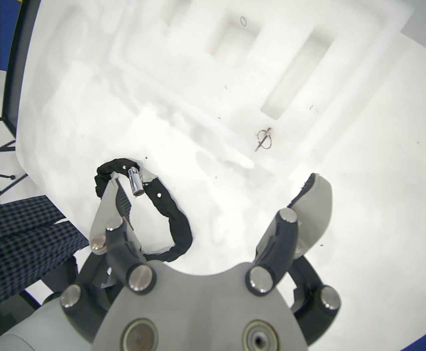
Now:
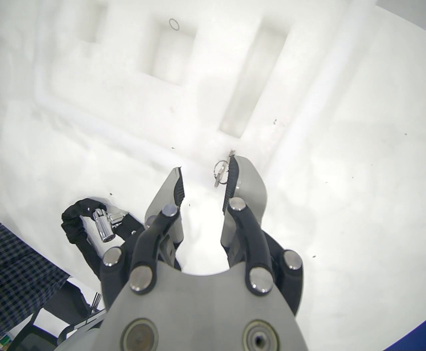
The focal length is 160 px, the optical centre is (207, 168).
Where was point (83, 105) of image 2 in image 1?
[149, 72]
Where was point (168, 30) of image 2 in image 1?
[234, 26]
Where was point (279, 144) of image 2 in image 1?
[307, 134]
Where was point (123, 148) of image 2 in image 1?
[169, 118]
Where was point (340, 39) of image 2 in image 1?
[371, 57]
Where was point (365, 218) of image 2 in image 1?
[373, 215]
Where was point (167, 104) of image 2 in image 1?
[222, 82]
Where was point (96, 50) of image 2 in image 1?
[172, 31]
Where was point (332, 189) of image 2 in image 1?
[347, 183]
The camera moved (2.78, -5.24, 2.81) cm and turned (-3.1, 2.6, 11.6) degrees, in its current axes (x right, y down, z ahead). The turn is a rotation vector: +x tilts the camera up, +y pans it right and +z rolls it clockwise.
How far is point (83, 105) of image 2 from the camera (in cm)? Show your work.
Same point in image 1: (149, 72)
Lens distortion: too large to triangulate
Estimated depth ≈ 18.2 cm
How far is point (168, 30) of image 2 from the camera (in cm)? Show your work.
Same point in image 1: (234, 26)
Lens distortion: too large to triangulate
Estimated depth ≈ 14.2 cm
